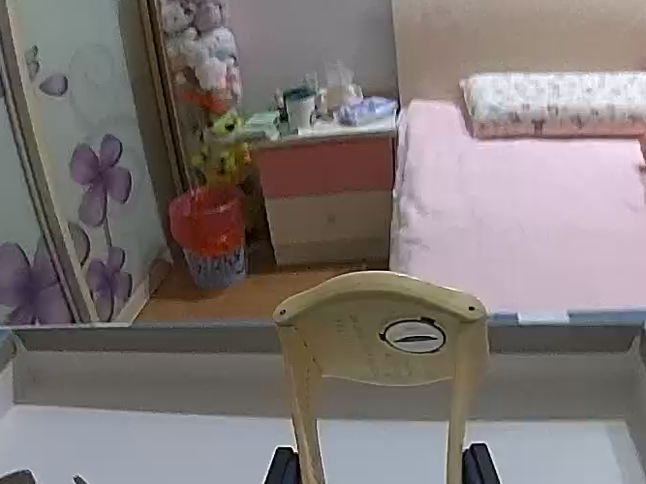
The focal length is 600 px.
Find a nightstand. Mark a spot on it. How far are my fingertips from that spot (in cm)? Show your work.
Where the fingertips would meet: at (387, 478), depth ~ 12.9 cm
Nightstand: at (326, 181), depth ~ 187.3 cm
Ahead = object depth - fingertip depth = 187.3 - 12.9 = 174.4 cm
Right of the fingertips ~ -18.0 cm
Down from the fingertips ~ -45.8 cm
Straight-line distance = sqrt(ahead**2 + right**2 + down**2) = sqrt(174.4**2 + (-18.0)**2 + (-45.8)**2) = 181.2 cm
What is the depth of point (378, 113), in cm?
186.4
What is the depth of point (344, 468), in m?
0.236
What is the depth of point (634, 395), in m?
0.242
